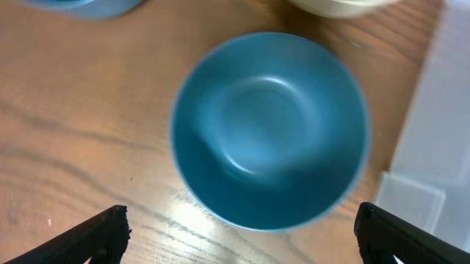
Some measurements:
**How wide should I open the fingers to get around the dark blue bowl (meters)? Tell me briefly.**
Close to 0.166 metres.

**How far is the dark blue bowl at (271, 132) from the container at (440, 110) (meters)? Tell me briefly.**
Just about 0.190 metres.

